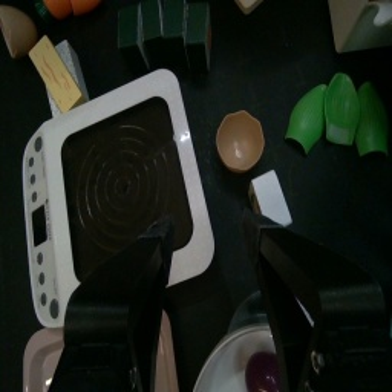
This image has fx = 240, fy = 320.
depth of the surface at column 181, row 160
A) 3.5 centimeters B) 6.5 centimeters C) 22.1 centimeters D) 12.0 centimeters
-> C
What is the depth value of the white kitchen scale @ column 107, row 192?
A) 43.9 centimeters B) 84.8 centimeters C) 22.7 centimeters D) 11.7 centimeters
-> C
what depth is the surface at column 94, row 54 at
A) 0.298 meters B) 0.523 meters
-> A
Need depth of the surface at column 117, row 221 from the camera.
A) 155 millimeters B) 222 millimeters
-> B
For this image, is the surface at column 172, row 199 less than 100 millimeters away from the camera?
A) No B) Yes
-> A
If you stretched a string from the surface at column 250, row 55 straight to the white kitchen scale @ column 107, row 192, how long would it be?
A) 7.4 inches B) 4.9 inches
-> A
